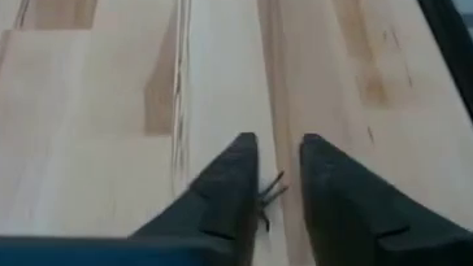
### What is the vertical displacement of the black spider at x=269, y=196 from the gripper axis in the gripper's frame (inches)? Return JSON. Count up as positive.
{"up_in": -1.8}

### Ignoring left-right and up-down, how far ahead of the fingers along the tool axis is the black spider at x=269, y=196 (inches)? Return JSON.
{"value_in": 1.9}

